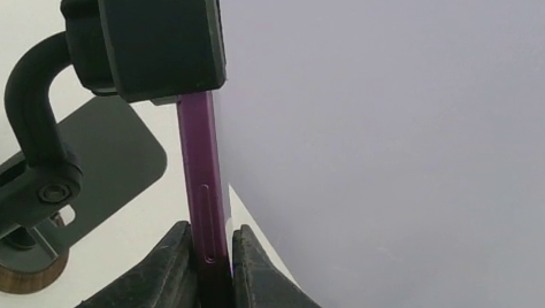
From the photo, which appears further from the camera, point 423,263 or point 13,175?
point 423,263

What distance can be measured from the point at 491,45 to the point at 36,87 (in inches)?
23.77

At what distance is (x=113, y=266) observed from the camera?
0.414m

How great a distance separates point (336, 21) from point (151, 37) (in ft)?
1.939

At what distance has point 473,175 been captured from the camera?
0.657 m

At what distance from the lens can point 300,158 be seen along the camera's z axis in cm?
70.1

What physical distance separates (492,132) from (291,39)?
0.280 metres

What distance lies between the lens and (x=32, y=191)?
0.147 meters

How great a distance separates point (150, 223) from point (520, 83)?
18.36 inches

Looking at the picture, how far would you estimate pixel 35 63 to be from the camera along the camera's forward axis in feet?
0.395

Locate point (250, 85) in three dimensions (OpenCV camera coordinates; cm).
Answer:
(-3.2, -9.4, 69.6)

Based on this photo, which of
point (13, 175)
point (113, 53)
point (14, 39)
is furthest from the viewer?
point (14, 39)

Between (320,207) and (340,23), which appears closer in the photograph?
(340,23)

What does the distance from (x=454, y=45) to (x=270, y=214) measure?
32.8cm

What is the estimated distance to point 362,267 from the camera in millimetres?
712

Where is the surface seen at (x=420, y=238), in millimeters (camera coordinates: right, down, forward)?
(199, 115, 687)

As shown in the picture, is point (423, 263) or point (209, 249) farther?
point (423, 263)

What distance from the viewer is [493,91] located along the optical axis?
2.075 feet

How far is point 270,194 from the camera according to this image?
2.362 feet

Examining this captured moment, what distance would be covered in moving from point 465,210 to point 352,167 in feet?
0.509

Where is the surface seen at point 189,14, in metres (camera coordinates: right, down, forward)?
(-0.016, -0.026, 0.093)

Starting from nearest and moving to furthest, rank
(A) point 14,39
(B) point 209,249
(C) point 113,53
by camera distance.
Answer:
1. (C) point 113,53
2. (B) point 209,249
3. (A) point 14,39

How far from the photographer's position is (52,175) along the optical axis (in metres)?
0.146
